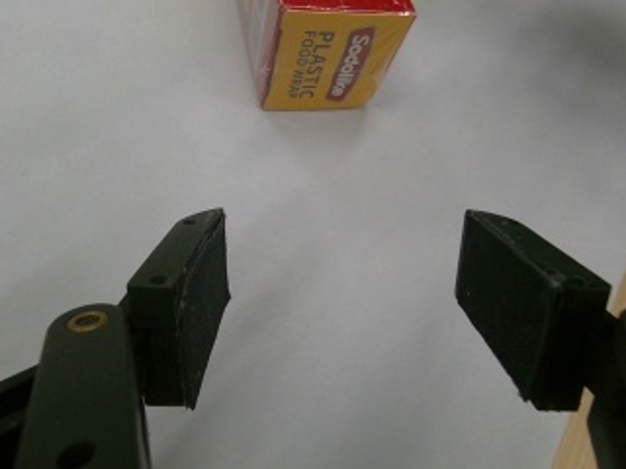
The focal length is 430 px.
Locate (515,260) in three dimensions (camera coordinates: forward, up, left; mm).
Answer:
(83, -5, -39)

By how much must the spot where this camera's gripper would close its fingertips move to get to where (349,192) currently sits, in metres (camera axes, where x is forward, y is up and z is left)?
(0.071, 0.020, -0.009)

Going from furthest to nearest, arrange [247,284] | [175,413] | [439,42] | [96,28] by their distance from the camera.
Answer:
1. [439,42]
2. [96,28]
3. [247,284]
4. [175,413]

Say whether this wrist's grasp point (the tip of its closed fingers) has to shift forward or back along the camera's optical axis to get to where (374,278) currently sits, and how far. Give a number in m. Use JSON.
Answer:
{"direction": "forward", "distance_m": 0.058}

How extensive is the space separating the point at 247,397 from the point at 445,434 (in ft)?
0.237

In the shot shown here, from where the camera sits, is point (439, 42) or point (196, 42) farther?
point (439, 42)

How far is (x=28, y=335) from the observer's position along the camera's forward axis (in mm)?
131

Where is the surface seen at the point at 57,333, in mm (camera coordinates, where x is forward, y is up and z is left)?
(64, -15, 40)

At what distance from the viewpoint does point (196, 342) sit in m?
0.080

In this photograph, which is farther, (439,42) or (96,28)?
(439,42)

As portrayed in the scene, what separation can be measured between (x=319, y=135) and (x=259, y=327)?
9.0cm

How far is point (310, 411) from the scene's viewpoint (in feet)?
0.473

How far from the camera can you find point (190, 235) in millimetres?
88

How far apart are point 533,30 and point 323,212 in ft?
0.635

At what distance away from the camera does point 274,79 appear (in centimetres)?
17.1

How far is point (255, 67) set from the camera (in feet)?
0.611

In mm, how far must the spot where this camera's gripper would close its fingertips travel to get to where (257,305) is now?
55

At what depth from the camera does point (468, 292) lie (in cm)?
10.3

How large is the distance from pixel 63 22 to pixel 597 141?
0.274 m

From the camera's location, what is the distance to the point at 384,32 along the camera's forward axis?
0.528 ft

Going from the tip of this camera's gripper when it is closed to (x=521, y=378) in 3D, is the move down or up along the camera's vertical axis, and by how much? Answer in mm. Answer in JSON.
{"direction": "down", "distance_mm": 25}

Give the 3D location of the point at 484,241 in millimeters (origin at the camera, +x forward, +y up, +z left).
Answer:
(95, -2, -38)

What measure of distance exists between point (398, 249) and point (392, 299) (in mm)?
22

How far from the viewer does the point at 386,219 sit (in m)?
0.182

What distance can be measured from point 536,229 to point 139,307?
188 millimetres

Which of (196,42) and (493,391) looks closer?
(493,391)

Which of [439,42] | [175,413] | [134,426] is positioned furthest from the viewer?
[439,42]
